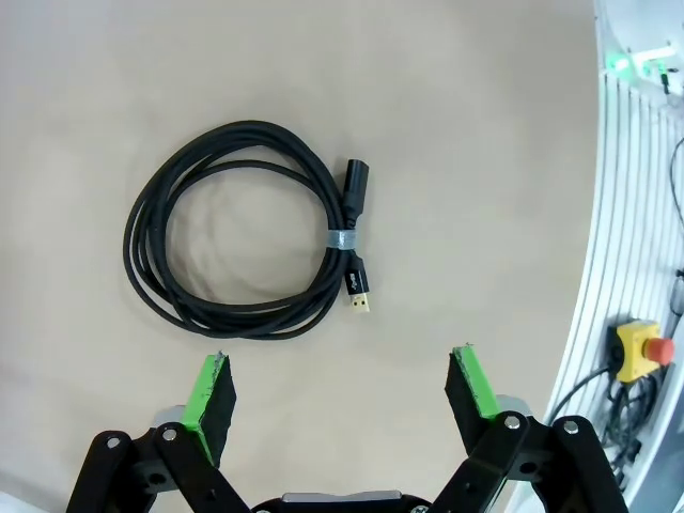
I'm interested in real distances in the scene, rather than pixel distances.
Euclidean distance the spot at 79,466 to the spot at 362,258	28.6 centimeters
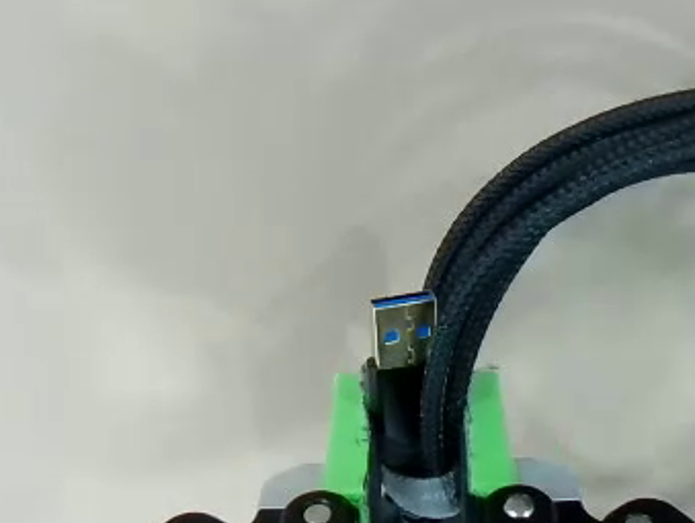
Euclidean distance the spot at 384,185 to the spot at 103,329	8.2 centimeters
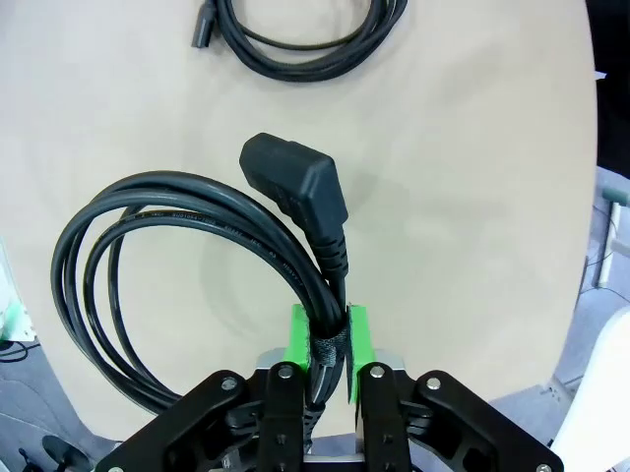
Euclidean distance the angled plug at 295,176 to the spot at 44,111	26.7 centimeters
